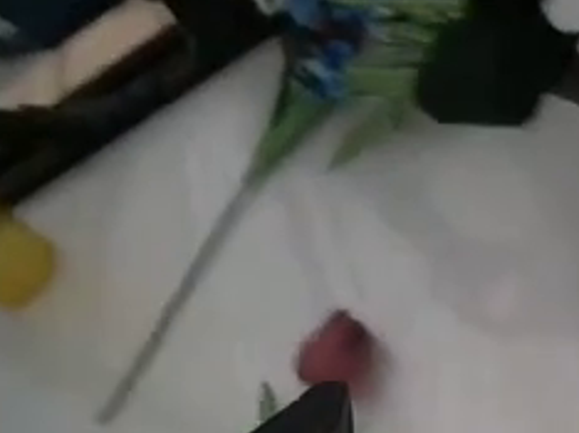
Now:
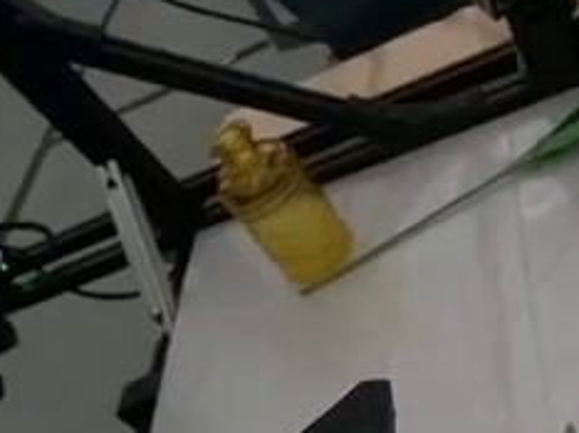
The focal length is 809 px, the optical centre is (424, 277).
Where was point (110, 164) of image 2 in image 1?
out of view
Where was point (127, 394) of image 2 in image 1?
out of view
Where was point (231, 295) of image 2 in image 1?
out of view
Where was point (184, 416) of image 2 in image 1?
out of view
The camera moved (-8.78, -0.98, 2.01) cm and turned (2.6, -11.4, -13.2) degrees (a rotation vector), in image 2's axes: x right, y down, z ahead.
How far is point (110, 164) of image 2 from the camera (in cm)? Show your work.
Same point in image 1: out of view, so can't triangulate
Estimated depth ~ 66.3 cm
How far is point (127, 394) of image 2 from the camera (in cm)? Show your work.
Same point in image 1: out of view, so can't triangulate
Estimated depth ~ 63.3 cm
